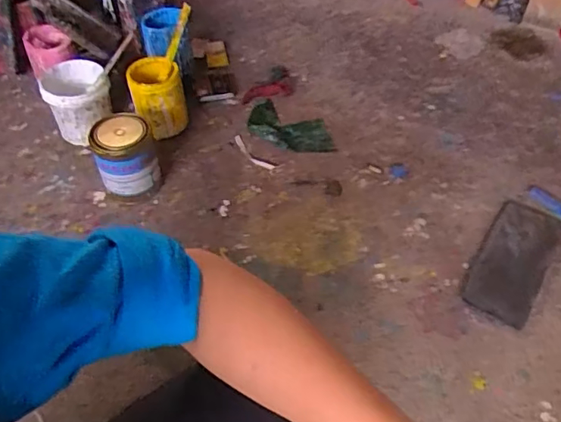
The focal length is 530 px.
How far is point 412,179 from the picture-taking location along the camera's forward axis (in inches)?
39.64

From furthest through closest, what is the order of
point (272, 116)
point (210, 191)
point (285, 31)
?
point (285, 31) > point (272, 116) > point (210, 191)

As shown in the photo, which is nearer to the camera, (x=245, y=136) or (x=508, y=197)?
(x=508, y=197)

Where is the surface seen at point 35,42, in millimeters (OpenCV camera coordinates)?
(-518, -355, 1110)

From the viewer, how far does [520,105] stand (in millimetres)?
1144

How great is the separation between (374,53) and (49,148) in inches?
30.77

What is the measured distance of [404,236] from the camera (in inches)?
36.07

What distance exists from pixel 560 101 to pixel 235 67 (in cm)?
73.7

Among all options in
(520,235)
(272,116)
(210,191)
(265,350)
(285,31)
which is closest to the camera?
(265,350)

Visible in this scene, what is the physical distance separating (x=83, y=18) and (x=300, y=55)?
0.532 metres

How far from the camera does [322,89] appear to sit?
120.2cm

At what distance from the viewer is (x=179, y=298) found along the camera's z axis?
0.979 feet

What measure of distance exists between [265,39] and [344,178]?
1.773ft

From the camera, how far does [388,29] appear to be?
1.371m

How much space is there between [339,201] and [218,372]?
2.280 ft

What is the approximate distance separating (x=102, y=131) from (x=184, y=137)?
233mm

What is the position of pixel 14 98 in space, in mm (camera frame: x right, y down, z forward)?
(-606, -257, 1197)

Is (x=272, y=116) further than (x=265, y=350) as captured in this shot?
Yes

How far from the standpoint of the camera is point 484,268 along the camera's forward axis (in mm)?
842

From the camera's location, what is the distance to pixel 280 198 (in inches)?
38.93

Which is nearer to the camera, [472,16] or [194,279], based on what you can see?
[194,279]

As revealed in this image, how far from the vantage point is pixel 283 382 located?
0.279m

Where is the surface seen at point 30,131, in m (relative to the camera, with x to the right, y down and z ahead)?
(-0.532, -0.169, 1.118)
